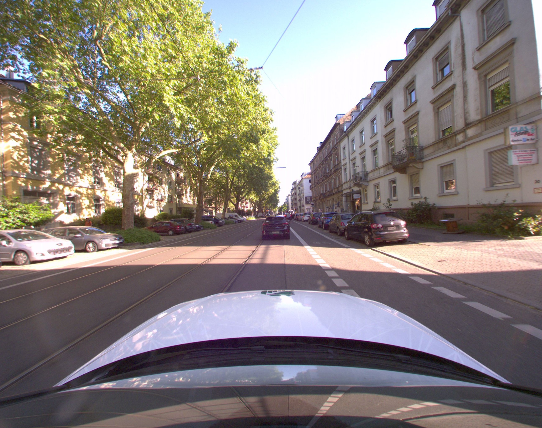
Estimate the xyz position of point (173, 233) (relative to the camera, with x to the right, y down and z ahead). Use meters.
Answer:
(-9.91, 2.03, 19.79)

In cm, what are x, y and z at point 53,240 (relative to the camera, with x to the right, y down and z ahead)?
(-1020, 127, 933)

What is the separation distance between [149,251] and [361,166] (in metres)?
23.4

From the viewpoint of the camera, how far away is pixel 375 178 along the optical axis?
830 inches

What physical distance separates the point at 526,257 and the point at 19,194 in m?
29.9

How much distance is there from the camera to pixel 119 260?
826 cm

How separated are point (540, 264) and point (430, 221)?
29.1ft

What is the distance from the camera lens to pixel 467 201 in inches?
442

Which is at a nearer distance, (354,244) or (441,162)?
(354,244)

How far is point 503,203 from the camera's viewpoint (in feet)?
29.5

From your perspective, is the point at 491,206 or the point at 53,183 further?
the point at 53,183

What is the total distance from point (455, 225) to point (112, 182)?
3576cm

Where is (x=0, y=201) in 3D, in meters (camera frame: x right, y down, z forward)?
(-18.24, -0.77, 13.50)

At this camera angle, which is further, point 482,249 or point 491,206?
point 491,206

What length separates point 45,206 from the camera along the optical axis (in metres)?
18.6

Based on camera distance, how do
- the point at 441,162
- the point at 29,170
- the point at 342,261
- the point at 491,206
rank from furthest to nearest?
the point at 29,170, the point at 441,162, the point at 491,206, the point at 342,261

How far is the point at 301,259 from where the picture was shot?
6715mm

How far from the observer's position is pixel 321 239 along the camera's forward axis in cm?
1193

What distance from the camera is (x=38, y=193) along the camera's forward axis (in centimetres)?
1812

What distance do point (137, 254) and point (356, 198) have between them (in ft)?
76.0

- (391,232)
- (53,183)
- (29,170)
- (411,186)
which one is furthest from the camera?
(53,183)

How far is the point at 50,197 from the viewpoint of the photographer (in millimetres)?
19233

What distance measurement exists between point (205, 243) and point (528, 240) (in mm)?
14034
